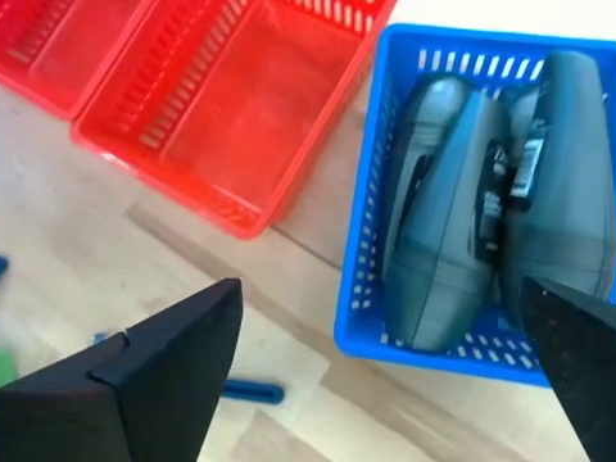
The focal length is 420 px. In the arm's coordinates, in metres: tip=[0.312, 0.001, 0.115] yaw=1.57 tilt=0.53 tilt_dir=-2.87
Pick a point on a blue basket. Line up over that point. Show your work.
Blue basket: at (492, 57)
Spot straight below the gripper: (401, 299)
Offset right in the image ≈ 0.045 m
Offset up in the image ≈ 0.117 m
Image right, in the arm's axes = (cos(yaw), sin(yaw)) = (cos(1.57), sin(1.57)) = (0.001, 1.000)
Image up, in the arm's axes = (-sin(yaw), cos(yaw)) = (-1.000, 0.001)
Move = offset right × image right + offset up × image up = 0.045 × (0.001, 1.000) + 0.117 × (-1.000, 0.001) = (-0.117, 0.045) m
Goal = tip + move = (0.312, 0.001) + (-0.117, 0.045) = (0.195, 0.046) m
Length of the move = √((-0.117)² + 0.045²) = 0.125 m
Already lined up (within 0.02 m)? 0.125 ≥ 0.02, so no
